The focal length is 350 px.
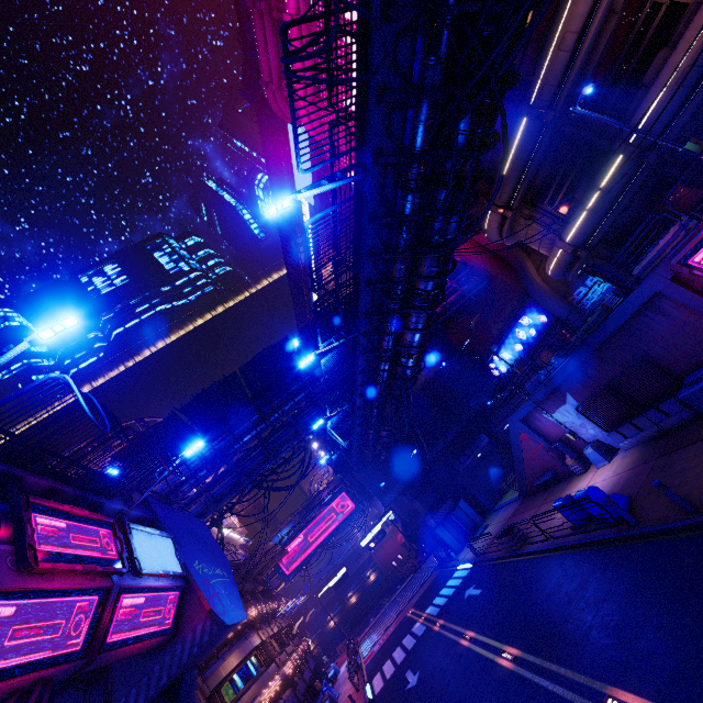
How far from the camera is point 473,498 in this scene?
35.2 metres

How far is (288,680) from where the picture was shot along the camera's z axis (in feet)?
86.1

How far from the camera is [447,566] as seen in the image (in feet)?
105

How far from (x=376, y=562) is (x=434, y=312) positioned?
67.2 meters

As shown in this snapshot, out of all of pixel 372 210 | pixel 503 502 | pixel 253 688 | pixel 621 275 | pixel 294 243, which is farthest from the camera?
pixel 294 243

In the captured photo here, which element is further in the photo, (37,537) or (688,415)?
(688,415)

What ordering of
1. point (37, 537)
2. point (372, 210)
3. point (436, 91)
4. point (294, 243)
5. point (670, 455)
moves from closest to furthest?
point (37, 537)
point (436, 91)
point (372, 210)
point (670, 455)
point (294, 243)

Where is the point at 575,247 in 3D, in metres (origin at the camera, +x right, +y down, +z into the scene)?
(11.92, -5.54, 18.75)

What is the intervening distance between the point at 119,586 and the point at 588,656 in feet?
41.0

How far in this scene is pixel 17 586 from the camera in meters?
6.51

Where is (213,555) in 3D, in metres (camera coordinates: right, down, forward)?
(-7.08, 10.47, 18.06)

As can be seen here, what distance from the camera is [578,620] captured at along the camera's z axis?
10.7m

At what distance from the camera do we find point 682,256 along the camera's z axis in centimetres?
1105

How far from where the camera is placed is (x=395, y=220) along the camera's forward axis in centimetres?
1149

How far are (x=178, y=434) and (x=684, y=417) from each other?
2670 cm

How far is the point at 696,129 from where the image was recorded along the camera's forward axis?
13875mm

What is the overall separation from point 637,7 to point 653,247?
9334 mm

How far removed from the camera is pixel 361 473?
115ft

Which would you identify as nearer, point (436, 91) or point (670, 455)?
point (436, 91)

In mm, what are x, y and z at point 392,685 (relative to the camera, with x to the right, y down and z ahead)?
(2393, 19433, 20422)

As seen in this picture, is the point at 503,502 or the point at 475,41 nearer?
the point at 475,41

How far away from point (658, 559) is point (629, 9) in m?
19.4

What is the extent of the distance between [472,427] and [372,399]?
905 inches
